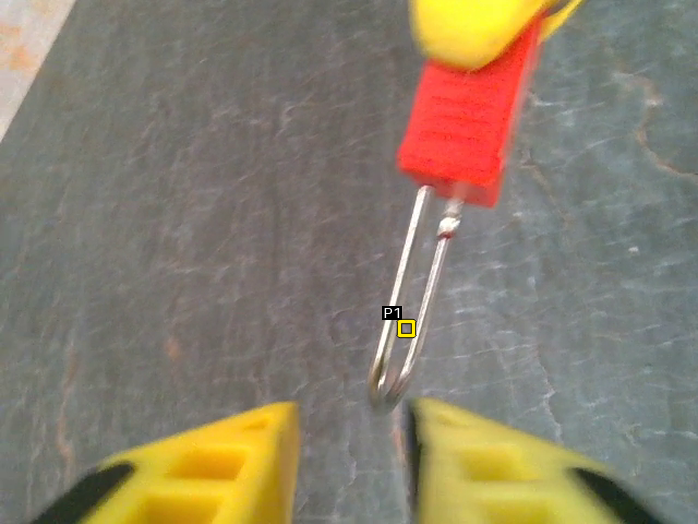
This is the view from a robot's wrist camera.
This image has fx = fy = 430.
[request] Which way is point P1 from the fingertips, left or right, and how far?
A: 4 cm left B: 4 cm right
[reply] B
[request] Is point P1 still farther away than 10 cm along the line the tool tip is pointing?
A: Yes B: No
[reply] A
